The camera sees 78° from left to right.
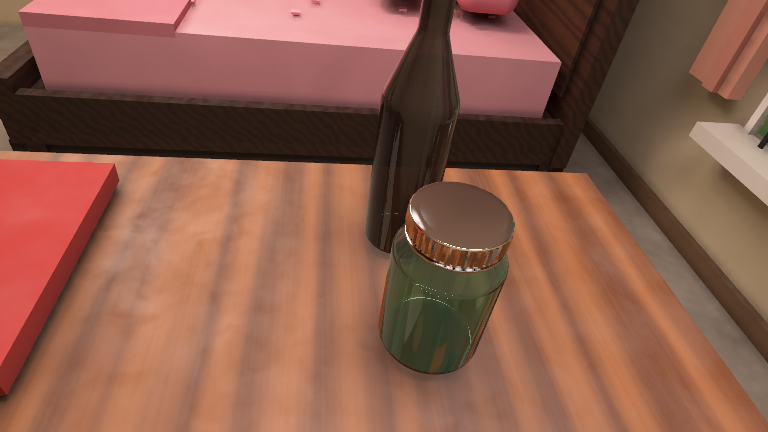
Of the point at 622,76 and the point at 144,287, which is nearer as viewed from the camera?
the point at 144,287

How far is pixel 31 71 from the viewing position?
1.827 metres

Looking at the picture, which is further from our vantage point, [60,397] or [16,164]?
[16,164]

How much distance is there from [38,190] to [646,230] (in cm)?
228.9

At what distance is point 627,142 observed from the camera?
245.1 cm

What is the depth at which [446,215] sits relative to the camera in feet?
0.926

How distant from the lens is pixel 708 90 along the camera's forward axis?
1958mm

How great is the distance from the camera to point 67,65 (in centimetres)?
175.4

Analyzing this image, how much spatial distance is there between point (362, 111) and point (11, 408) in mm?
1736

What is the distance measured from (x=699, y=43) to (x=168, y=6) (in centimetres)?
216.2

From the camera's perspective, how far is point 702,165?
198.0 cm

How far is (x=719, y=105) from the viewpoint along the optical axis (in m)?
1.904

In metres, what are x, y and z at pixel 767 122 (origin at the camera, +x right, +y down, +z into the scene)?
(1.358, -0.331, 1.689)

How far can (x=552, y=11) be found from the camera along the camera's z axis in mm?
2128

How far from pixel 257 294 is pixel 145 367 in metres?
0.092

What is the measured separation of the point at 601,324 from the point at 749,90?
1.898m

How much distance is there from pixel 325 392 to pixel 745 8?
203.7 cm

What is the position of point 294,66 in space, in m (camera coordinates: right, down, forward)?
(-0.346, -0.579, 1.846)

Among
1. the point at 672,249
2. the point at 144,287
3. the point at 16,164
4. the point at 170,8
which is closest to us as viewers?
the point at 144,287

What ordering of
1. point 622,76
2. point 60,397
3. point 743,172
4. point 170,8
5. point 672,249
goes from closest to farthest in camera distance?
1. point 60,397
2. point 743,172
3. point 170,8
4. point 672,249
5. point 622,76

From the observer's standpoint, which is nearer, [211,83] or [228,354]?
[228,354]

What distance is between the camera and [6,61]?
1.777 metres

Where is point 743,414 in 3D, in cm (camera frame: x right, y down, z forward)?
(26.2, 14.5, 34.7)
